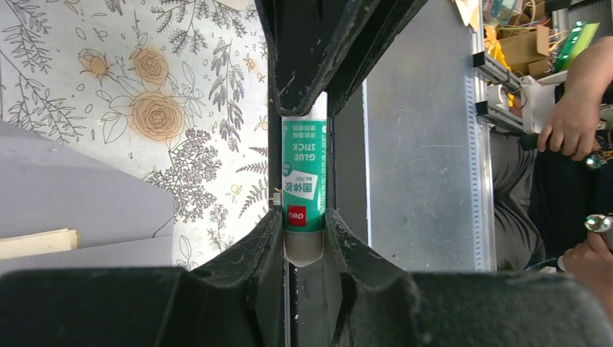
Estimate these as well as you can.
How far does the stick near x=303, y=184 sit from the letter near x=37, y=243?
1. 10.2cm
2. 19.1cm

2

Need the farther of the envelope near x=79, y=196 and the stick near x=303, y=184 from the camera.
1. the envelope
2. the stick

1

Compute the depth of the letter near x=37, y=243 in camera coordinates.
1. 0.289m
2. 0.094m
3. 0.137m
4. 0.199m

4

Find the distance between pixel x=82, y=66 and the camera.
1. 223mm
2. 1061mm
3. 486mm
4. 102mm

1

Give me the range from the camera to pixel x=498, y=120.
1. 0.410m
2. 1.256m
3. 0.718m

3

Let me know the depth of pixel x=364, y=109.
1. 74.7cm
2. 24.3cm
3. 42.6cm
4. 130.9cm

3

